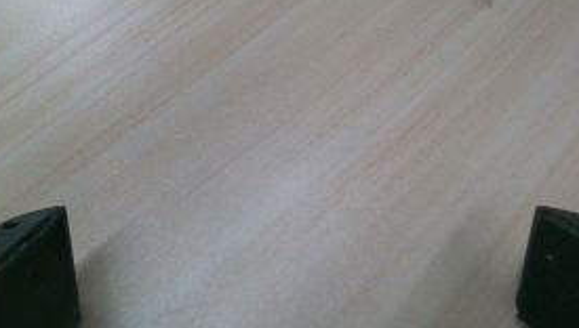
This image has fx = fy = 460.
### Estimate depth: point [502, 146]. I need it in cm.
12.8

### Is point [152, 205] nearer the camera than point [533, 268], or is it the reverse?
point [533, 268]

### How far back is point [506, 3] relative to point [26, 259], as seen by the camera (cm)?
9.0

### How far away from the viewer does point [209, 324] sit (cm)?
9.8

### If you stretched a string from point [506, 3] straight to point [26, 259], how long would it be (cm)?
15.8

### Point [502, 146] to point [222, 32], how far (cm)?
8.7

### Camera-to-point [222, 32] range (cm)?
14.4

